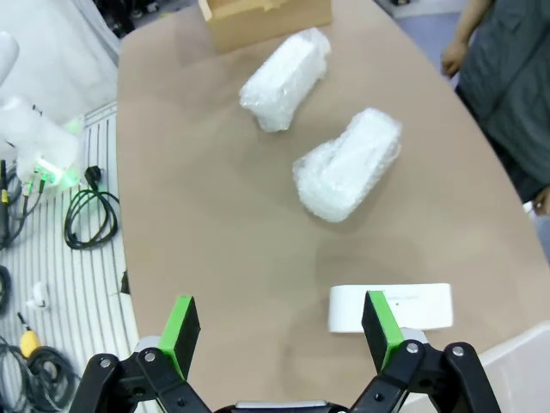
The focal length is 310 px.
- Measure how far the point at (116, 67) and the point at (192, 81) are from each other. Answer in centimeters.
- About 156.3 cm
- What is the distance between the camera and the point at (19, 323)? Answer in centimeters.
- About 55.1 cm
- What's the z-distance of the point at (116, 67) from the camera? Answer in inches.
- About 65.5 in
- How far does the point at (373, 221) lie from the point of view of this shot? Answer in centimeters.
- About 40.1 cm
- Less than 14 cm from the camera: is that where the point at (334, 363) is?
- No
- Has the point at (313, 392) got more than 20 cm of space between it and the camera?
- Yes
